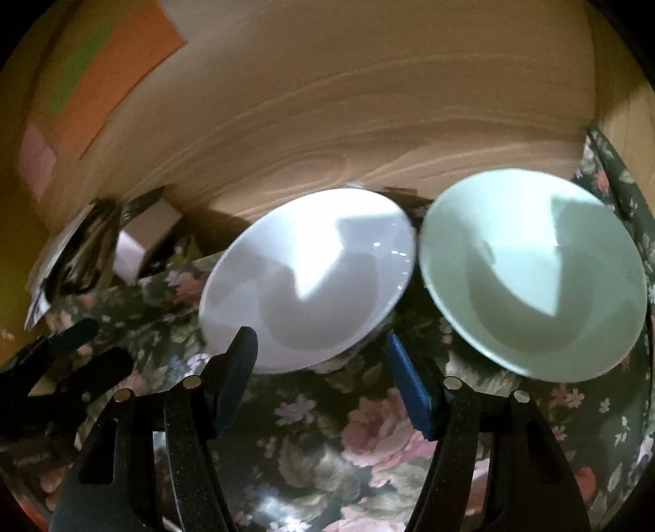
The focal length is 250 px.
distance from camera to the spot at [163, 383] (centimetres) ... 19.0
the spot at [116, 173] depth value (centimetres) ... 19.3
range to the spot at [154, 161] (centimetres) ... 18.9
camera range to the spot at [209, 267] (centimetres) ... 21.0
closer to camera (the spot at [416, 353] vs the spot at [128, 309]) ... spot at [416, 353]
the spot at [128, 309] / the spot at [209, 267] distance (centimetres) ... 10.1
